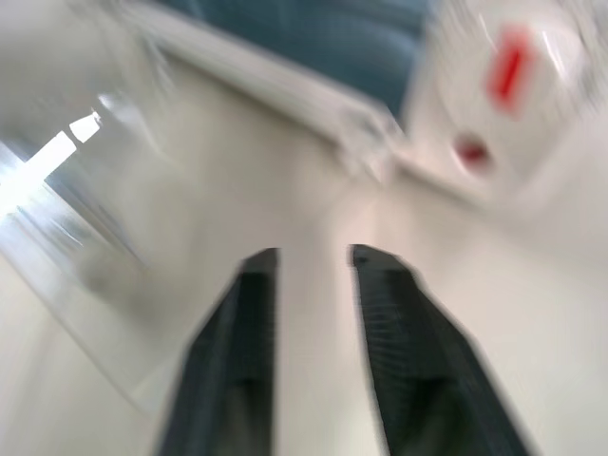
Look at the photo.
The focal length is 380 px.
Query: Between pixel (305, 179) and pixel (323, 228), what's the distance? Answer in cm.
Result: 3.3 cm
Query: Give the depth of pixel (345, 205) relative to the camera. Answer in cm.
Result: 18.4 cm
Query: If you stretched a string from pixel (551, 62) straight to pixel (379, 421), how long would it be? Answer in cm.
Result: 11.0 cm
Query: please estimate depth for pixel (455, 72)
Answer in cm.
Result: 13.7 cm
Query: How far into the scene is pixel (305, 179), counting from the camera? Answer in cm.
Result: 19.6 cm
Query: Tell which is farther away: pixel (346, 223) or pixel (551, 62).
Result: pixel (346, 223)
Query: depth check: pixel (323, 228) vs pixel (379, 421), which is farther
Result: pixel (323, 228)
